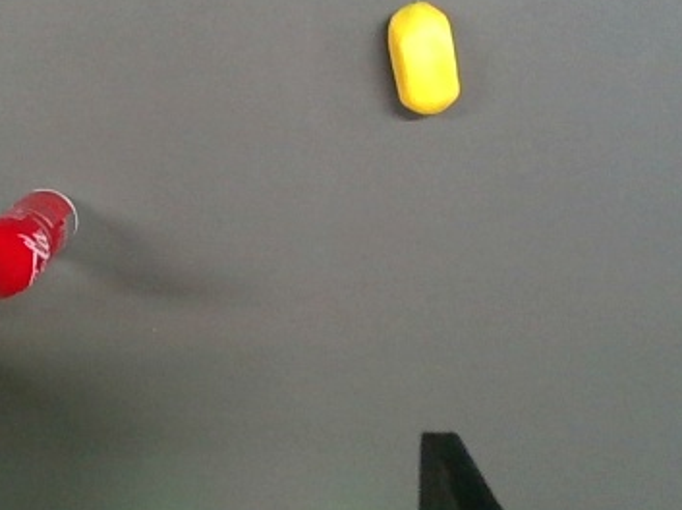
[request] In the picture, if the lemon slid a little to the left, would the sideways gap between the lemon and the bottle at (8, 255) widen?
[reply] no
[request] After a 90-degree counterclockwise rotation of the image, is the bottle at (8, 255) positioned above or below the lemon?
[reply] below
